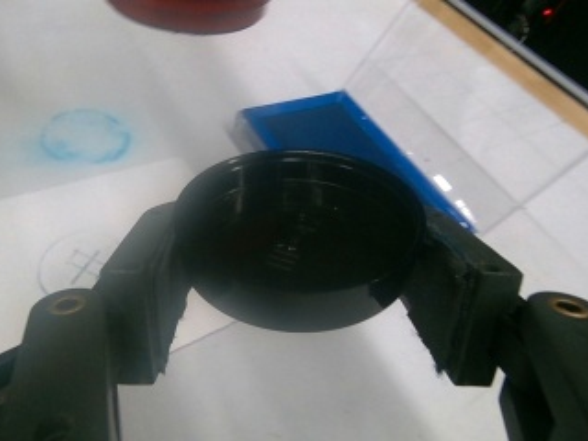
The point at column 89, row 386 closer than the point at column 122, row 70?
1. Yes
2. No
1
The point at column 484, row 157 closer than the point at column 561, row 37?
1. Yes
2. No
1
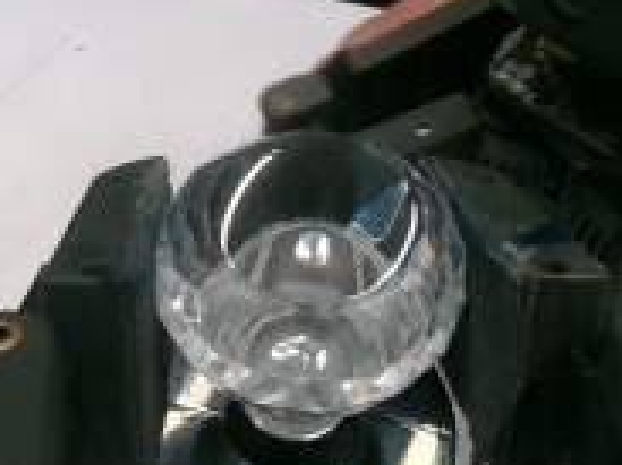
The point at column 18, row 89 closer than the point at column 215, row 344?
1. Yes
2. No
2
The point at column 300, row 83 closer than the point at column 576, row 25?
1. No
2. Yes
1
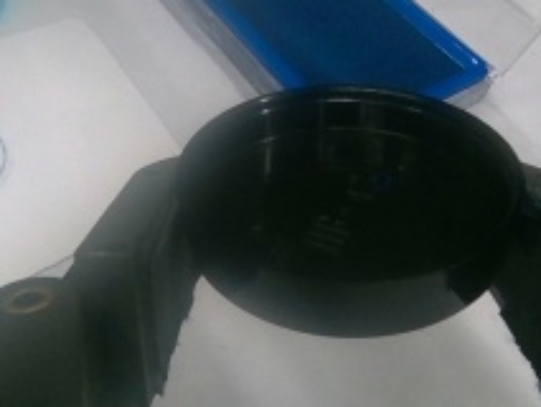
The point at column 440, row 403 closer than the round black cap seen at column 346, row 204?
1. Yes
2. No
2
The point at column 402, row 100 closer than the point at column 212, row 362?
1. Yes
2. No
1
